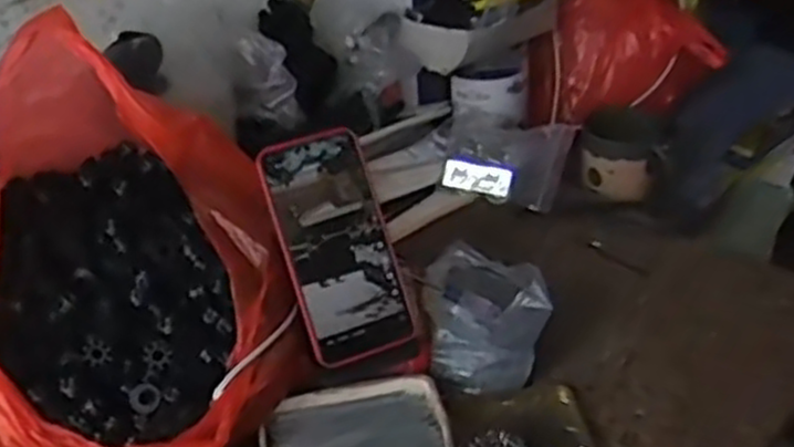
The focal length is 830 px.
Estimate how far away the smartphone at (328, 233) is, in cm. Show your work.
Edge pixels: (301, 138), (373, 355)
True span across the view ≈ 16.5 cm
Span in pixels = √((373 - 301)² + (355 - 138)²) = 229 px
Depth = focal length · true span / span in pixels = 830 · 16.5 / 229 = 59.8 cm
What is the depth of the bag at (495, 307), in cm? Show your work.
Edge pixels: (466, 242), (466, 393)
True span across the view ≈ 12.1 cm
Span in pixels = 393 - 242 = 151 px
Depth = focal length · true span / span in pixels = 830 · 12.1 / 151 = 66.5 cm
